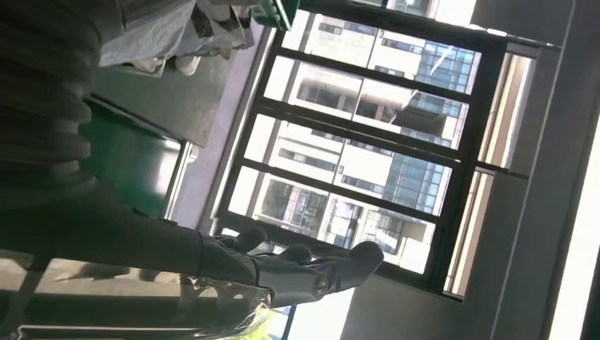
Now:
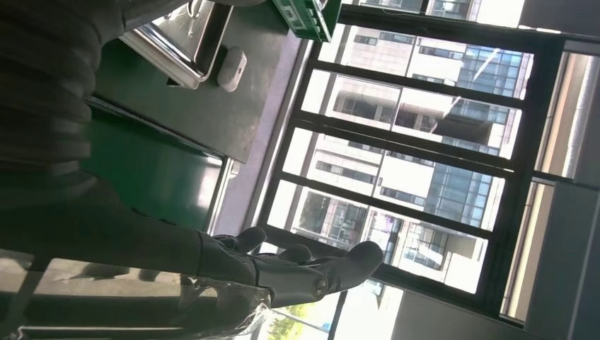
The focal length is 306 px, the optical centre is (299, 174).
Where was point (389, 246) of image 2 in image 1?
[349, 233]
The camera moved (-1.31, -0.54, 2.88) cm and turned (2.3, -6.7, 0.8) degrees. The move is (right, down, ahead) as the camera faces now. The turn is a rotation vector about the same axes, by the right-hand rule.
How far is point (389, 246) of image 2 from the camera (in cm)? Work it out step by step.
Same point in image 1: (349, 233)
Lens distortion: small
With the camera's turn undone = (349, 233) rotated by (-2.3, 6.7, -0.8) degrees = (388, 247)
Parallax in x = 388 - 389 = -1 px, too small to triangulate
Depth ≈ 245.0 cm
